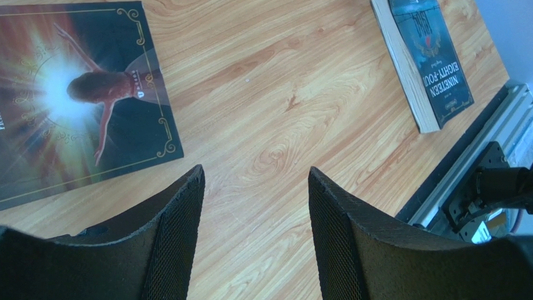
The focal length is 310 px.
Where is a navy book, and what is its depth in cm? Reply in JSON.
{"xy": [61, 121], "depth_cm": 23.9}
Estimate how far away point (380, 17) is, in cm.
44.3
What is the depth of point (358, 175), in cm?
38.9
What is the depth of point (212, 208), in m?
0.296
